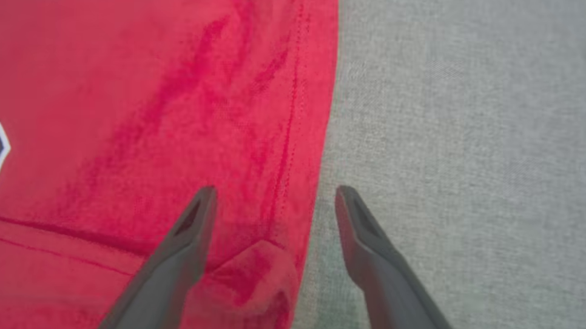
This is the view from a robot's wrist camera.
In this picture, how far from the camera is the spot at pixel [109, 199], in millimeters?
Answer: 119 millimeters
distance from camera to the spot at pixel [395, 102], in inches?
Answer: 5.8 inches
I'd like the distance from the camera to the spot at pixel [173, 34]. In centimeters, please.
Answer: 13.9 centimeters
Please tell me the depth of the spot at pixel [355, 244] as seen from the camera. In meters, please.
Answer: 0.086 meters
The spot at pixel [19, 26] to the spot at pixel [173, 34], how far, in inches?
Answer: 3.1 inches
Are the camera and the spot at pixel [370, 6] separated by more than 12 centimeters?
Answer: yes
